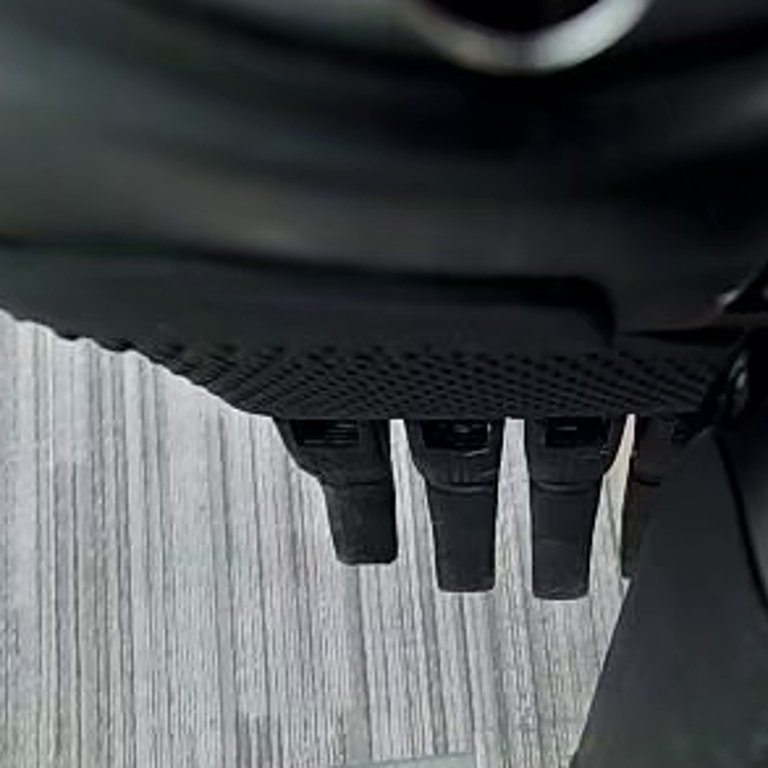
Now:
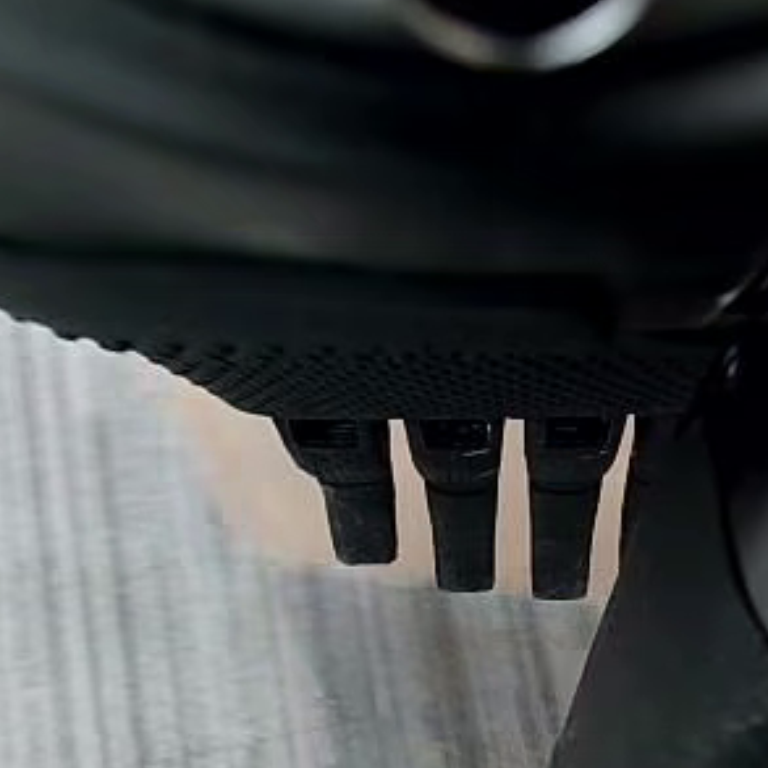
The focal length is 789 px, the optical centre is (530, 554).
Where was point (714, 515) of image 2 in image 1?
on the gripper
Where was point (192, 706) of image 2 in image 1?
[549, 677]
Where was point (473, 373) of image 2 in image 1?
on the gripper
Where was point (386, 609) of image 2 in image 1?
hidden
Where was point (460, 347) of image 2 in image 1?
on the gripper
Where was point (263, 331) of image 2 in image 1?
on the gripper
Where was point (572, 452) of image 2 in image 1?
on the gripper
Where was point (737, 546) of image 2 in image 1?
on the gripper
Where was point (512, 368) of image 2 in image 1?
on the gripper
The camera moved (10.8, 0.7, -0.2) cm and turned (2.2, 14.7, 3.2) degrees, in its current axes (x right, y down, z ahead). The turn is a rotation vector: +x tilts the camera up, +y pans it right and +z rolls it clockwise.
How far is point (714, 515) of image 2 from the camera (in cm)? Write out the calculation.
Same point in image 1: it moves with the camera, so can't triangulate
Depth by eye: about 6.3 cm
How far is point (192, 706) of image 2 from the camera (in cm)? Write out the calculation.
Same point in image 1: (549, 677)
Lens distortion: small
Corrected for the turn = (549, 677) rotated by (-2.2, -14.7, -3.2) degrees = (351, 717)
Shift in x = 351 - 192 = 159 px
Pixels from centre = 351 - 530 = -179 px
Depth = (focal length * move right - pixels from centre * move ahead) / shift = (789 * 10.8 - (-179) * (-0.2)) / 159 = (8521.2 - 35.8) / 159 = 8485.4 / 159 = 53.4 cm
